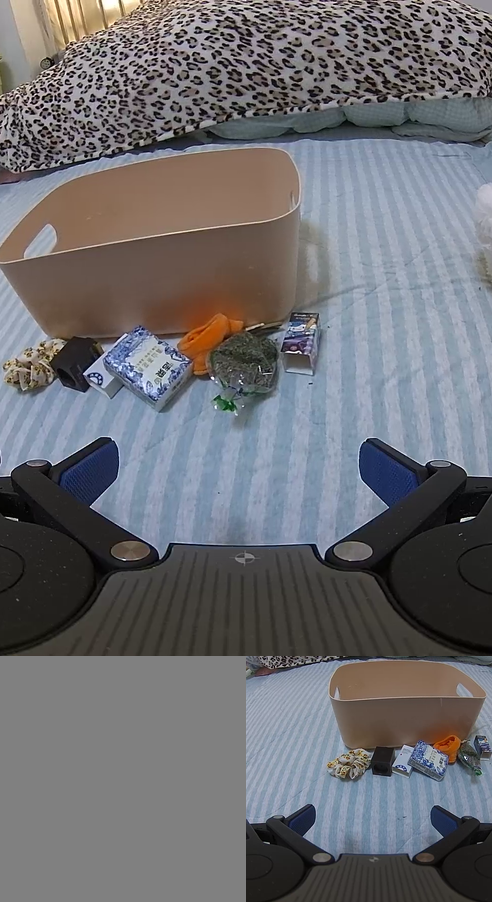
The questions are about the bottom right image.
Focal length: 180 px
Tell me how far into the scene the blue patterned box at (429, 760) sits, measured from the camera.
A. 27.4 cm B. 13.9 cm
A.

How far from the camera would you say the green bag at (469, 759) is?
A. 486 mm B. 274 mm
B.

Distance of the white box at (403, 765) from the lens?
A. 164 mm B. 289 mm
B.

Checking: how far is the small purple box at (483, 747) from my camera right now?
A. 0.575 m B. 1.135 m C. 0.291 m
C.

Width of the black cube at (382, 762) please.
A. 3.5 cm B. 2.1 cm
A.

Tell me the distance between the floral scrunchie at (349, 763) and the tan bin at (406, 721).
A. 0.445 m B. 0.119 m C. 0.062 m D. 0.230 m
B.

